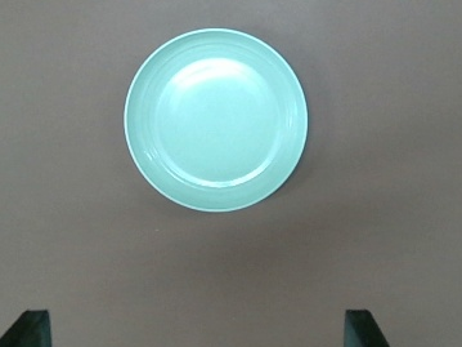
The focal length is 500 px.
Q1. Compute the distance between the fingertips and the plate @ 216,103. Answer in centimetres. A rough figure will do. Return JSON.
A1. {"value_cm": 40}

